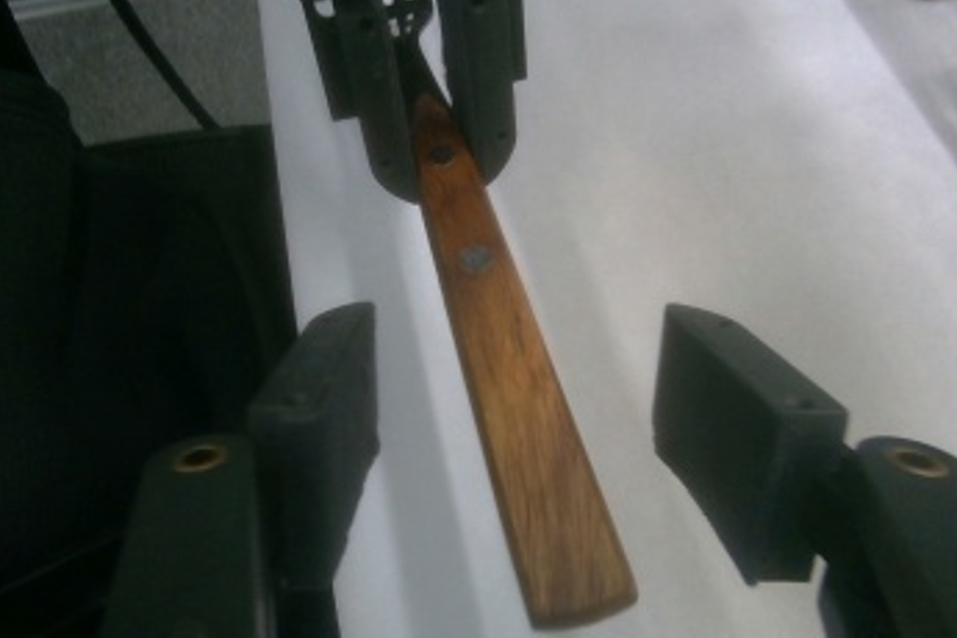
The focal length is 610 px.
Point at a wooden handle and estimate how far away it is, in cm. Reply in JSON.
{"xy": [575, 575], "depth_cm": 8.5}
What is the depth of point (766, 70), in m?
0.213
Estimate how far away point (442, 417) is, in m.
0.167
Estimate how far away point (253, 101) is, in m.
1.033
